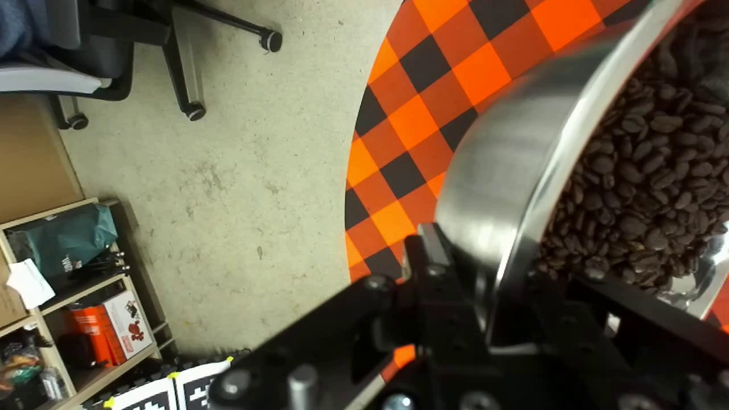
Input: So how far is the chair at [131, 34] from the point at [704, 151], in m?
Output: 1.15 m
Input: So how far is the point at [461, 344] from the steel wall at [512, 154], in m?
Output: 0.06 m
Input: So how far is the point at [167, 284] from the point at [158, 209], in m?
Output: 0.40 m
Input: So how far is the point at [159, 73] from the point at [96, 160], in m?
Output: 0.72 m
Input: The chair at [131, 34] is how far from the camera, in m?
Output: 1.00 m
Input: What margin of depth does the point at [167, 284] have over the steel wall at [512, 154], in m?
Output: 2.01 m
Input: From this vantage point, how far off is the point at [461, 344], in m?
Output: 0.09 m
Input: Depth to the point at [141, 329], please. (Unit: m)
Output: 2.09 m
